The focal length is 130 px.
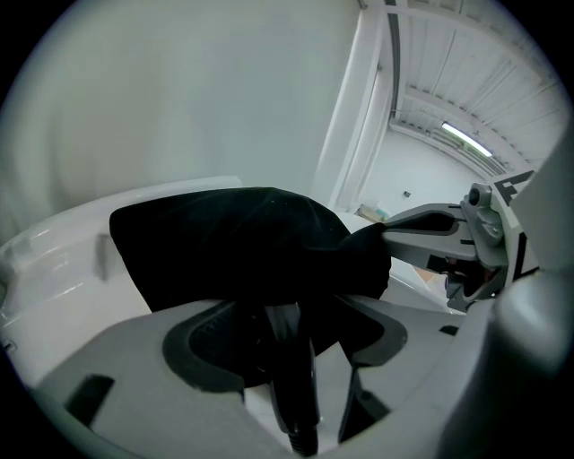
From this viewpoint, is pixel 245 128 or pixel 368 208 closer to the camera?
pixel 245 128

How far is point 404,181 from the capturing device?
2789 millimetres

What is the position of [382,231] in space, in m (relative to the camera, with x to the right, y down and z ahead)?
(0.087, 0.003, 0.109)

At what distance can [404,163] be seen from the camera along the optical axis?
2.63 m

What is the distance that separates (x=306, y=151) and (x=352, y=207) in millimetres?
1475

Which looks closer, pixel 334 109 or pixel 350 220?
pixel 334 109

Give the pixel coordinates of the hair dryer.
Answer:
[291, 386]

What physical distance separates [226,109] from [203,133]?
0.10 m

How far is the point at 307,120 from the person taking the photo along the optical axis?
606 mm

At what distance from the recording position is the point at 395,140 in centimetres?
254.4

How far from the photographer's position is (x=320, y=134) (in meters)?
0.78

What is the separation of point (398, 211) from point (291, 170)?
151.44 inches

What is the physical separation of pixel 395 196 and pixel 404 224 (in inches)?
161.78

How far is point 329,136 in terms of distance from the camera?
0.84 m

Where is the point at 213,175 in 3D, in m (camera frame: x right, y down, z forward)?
(-0.223, -0.163, 0.369)

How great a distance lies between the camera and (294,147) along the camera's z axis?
0.64 meters

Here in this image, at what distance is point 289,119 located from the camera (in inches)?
19.97
